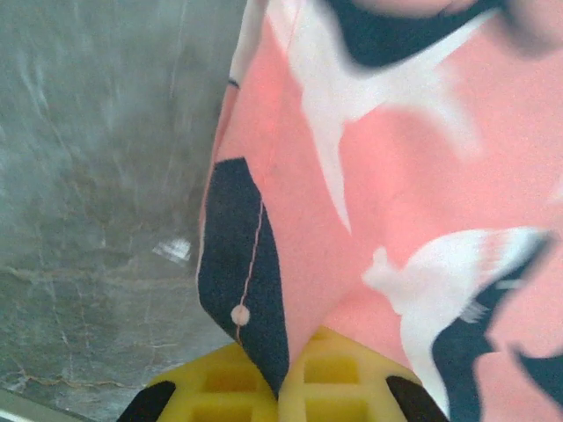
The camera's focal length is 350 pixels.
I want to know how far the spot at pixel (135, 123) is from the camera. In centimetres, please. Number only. 12.0
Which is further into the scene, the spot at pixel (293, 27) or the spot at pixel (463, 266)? spot at pixel (463, 266)
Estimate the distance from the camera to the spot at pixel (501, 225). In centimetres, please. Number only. 13.4
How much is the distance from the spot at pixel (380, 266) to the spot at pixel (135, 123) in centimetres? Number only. 10.3
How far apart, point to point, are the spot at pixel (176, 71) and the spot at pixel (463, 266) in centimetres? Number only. 13.0
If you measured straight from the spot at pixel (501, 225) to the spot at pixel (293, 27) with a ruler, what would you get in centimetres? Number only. 10.8
